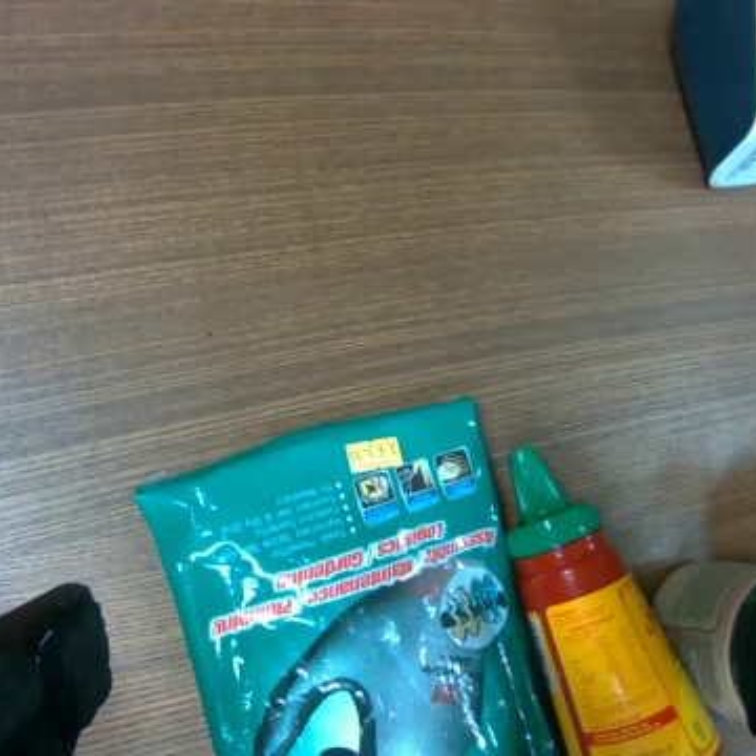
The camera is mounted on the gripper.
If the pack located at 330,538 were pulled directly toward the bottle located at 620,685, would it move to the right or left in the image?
right
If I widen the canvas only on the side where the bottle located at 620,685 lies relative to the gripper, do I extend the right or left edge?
right
